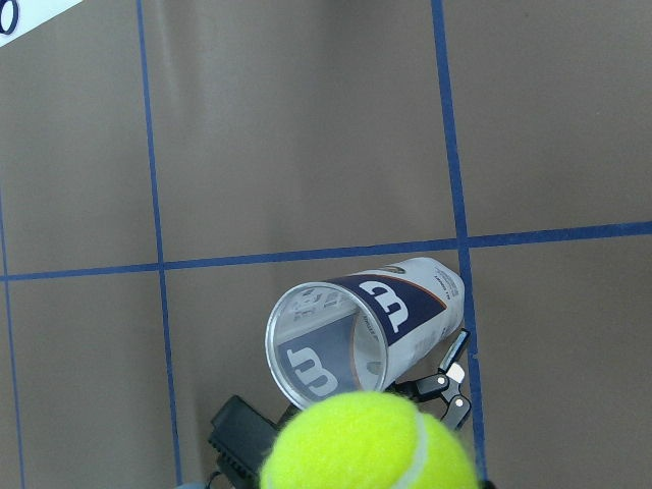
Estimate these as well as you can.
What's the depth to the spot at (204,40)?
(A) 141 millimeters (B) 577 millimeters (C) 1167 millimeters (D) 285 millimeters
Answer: (B)
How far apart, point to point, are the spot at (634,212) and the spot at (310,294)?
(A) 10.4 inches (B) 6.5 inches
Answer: (A)
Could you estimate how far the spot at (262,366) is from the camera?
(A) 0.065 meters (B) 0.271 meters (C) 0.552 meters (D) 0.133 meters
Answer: (C)
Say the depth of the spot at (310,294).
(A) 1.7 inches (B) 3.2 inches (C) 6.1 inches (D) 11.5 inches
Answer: (D)
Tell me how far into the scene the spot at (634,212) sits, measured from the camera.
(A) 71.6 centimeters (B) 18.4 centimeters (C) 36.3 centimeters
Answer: (C)
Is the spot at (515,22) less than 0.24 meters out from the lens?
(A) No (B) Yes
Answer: (A)
